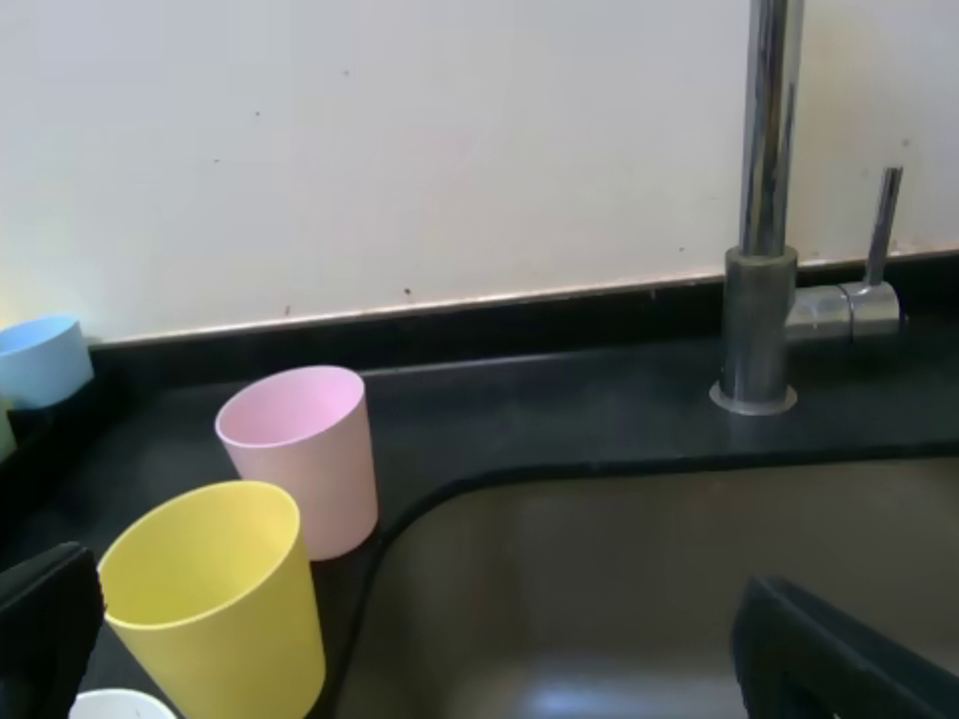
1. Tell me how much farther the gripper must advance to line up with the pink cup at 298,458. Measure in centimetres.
17.4 centimetres
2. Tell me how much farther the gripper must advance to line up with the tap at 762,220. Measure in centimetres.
28.0 centimetres
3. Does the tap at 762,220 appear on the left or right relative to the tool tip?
Right
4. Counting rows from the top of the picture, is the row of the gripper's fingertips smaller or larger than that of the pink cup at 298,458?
Larger
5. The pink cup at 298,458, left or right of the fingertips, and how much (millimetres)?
Left 58 millimetres
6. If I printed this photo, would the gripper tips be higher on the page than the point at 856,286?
No
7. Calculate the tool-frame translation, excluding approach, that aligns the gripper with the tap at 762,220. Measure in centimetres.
Right 18.3 centimetres, down 2.5 centimetres
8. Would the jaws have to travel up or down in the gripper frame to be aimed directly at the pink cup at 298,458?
Down
